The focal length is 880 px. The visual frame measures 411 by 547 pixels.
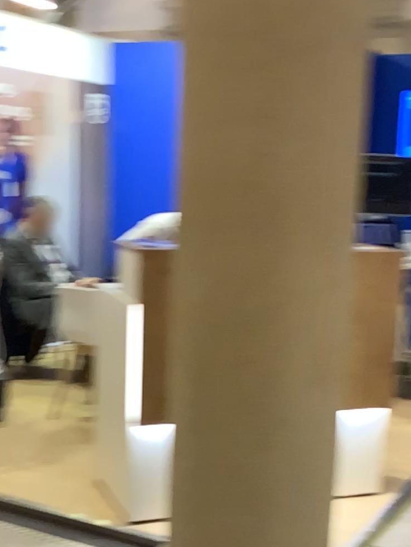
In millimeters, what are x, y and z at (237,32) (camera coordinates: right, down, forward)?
(85, -625, 2349)

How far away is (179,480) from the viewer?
256 cm

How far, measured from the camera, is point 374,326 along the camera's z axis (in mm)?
3716

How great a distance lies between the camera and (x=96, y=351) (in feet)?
15.6

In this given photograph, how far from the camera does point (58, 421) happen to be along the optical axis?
4.81 meters

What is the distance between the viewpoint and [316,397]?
98.0 inches

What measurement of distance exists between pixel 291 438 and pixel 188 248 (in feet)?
2.02

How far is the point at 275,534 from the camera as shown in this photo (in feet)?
8.14

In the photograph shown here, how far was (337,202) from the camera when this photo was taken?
2.43 m

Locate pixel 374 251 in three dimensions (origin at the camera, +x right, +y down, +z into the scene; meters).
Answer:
(0.71, -0.09, 3.69)

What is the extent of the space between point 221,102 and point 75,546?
1.89 metres

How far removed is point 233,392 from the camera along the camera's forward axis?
2.45 meters

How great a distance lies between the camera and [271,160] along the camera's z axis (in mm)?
2356

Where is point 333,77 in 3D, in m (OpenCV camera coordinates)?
(0.34, -0.51, 2.36)
